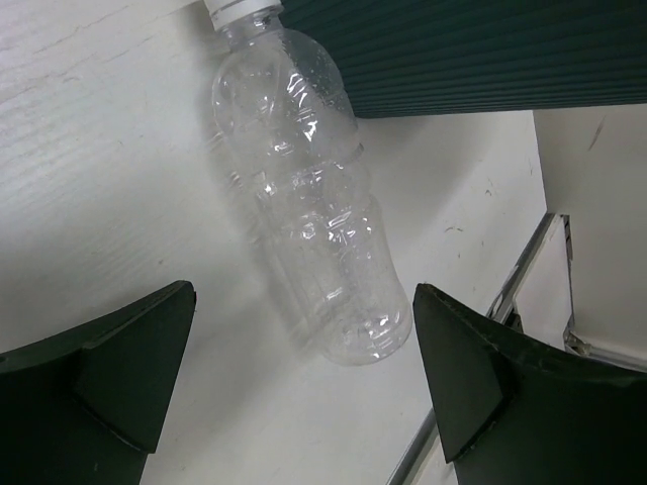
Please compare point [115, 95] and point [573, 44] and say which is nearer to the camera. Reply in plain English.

The closer one is point [573, 44].

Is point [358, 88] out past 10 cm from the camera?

Yes.

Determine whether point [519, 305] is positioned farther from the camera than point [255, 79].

Yes.

